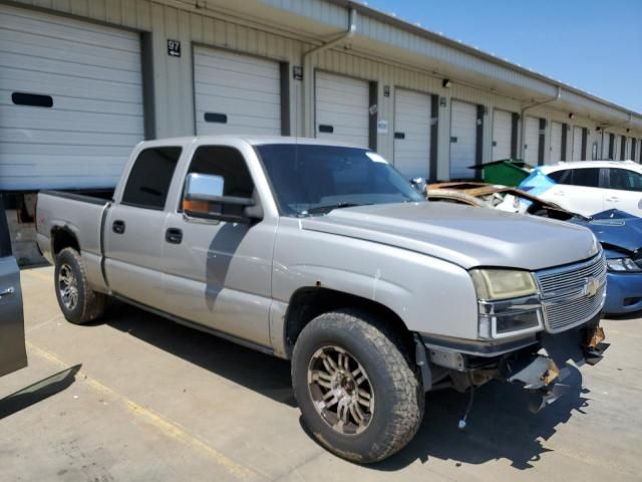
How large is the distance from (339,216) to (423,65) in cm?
1360

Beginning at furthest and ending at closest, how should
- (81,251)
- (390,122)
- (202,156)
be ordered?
1. (390,122)
2. (81,251)
3. (202,156)

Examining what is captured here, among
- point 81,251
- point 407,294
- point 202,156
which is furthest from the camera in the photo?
point 81,251

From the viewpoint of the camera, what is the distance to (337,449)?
3164 millimetres

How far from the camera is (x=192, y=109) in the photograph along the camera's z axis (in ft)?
35.0

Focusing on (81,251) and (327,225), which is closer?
(327,225)

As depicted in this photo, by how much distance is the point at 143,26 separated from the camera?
9.80m

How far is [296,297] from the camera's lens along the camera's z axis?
341 cm

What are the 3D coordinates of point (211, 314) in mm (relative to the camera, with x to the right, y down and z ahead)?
(-803, 539, 3963)

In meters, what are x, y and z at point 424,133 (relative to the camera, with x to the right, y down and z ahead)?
(3.35, -3.48, 17.48)

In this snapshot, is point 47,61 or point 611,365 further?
point 47,61

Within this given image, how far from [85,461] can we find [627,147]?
1682 inches

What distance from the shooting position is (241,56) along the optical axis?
11.6m

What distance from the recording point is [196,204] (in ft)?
12.0

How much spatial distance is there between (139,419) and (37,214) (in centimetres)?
356

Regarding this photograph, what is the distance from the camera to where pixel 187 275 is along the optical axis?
13.6 ft

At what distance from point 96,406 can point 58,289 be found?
8.03ft

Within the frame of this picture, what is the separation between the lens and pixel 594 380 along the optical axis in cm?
446

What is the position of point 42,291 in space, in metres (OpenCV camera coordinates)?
(-3.73, 0.68, 7.27)

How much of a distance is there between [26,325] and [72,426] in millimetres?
2641

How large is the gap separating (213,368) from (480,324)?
267 centimetres

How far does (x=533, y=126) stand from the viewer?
24.8 m

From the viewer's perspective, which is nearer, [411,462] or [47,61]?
[411,462]
